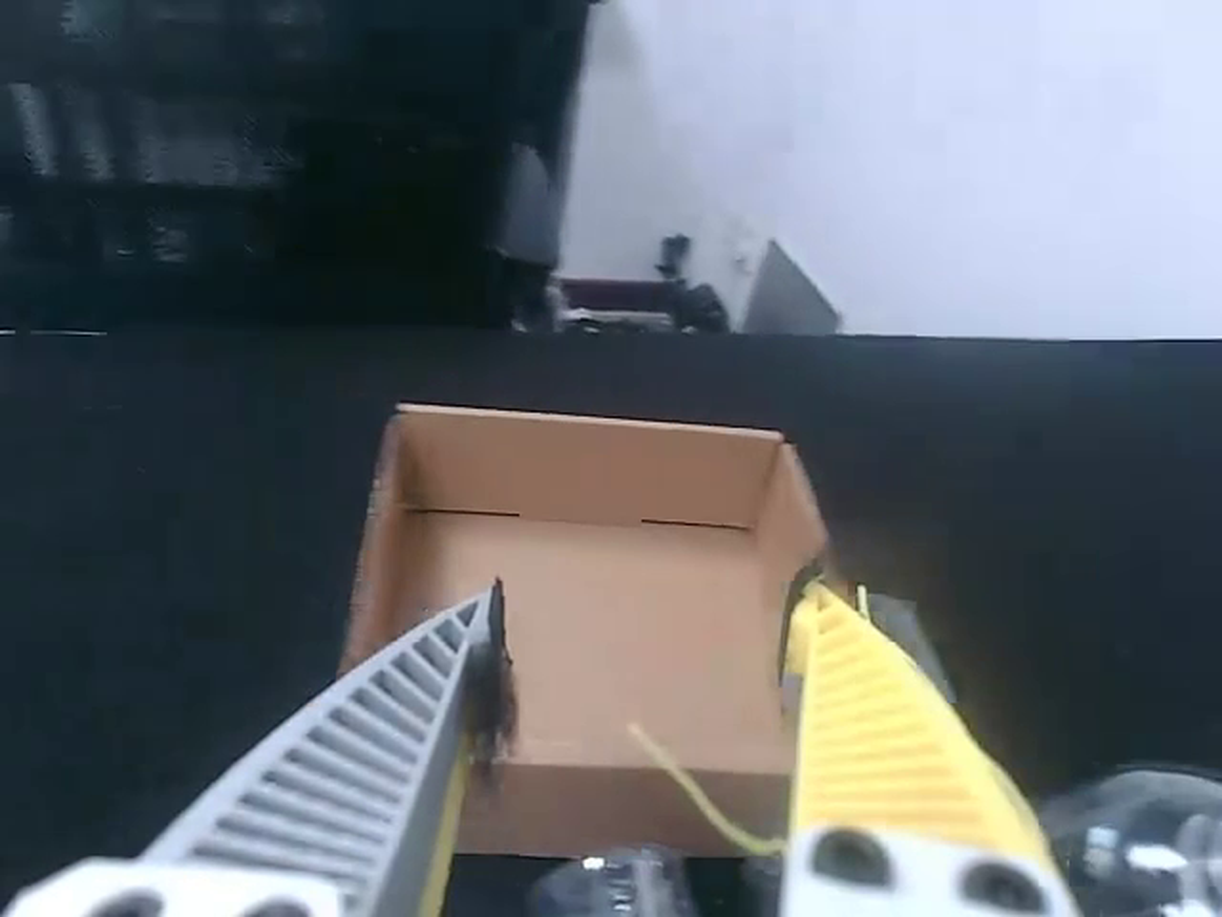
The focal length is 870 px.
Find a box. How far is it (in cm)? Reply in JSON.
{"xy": [594, 476], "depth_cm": 35.9}
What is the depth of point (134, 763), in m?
0.27
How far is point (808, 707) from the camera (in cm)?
10.3
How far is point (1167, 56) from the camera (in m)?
0.81
